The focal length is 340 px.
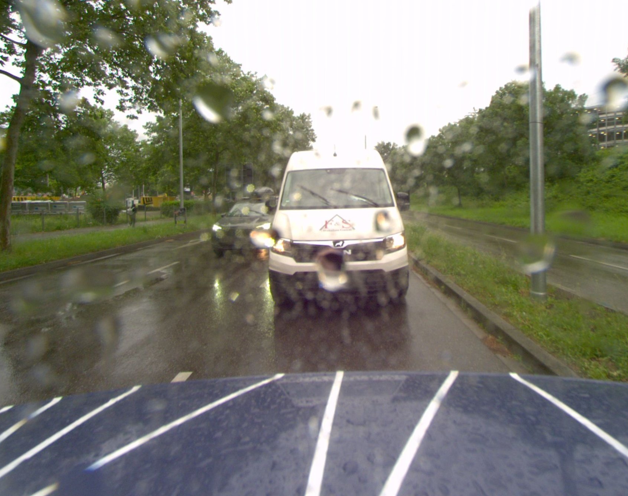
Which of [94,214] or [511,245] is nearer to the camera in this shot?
[511,245]

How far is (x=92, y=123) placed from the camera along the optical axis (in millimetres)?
13756

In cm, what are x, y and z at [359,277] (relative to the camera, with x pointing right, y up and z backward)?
(59, -36, -431)

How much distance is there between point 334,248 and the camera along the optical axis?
4420 mm

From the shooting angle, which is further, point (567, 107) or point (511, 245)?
point (567, 107)

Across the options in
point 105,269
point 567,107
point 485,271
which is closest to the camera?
point 485,271

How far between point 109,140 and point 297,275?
1260cm

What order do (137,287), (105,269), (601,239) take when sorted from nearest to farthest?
(137,287) < (105,269) < (601,239)

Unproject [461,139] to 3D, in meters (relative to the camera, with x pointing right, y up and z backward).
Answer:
(16.11, 11.75, -34.34)

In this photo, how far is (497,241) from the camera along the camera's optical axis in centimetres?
1314

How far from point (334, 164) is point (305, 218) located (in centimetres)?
144

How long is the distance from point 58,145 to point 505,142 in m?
24.1

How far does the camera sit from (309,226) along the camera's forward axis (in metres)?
4.78

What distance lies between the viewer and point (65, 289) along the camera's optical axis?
294 inches

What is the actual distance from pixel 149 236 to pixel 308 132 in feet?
121

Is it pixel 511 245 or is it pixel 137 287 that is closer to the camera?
pixel 137 287

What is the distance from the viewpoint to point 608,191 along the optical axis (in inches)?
894

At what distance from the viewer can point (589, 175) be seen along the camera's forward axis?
2700 cm

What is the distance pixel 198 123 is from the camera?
25477mm

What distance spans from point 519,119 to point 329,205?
69.9 ft

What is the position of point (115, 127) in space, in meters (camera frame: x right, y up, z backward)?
(-24.30, 15.00, -42.27)

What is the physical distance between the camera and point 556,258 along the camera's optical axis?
9.38 metres

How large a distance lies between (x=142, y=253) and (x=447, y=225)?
16.5 m
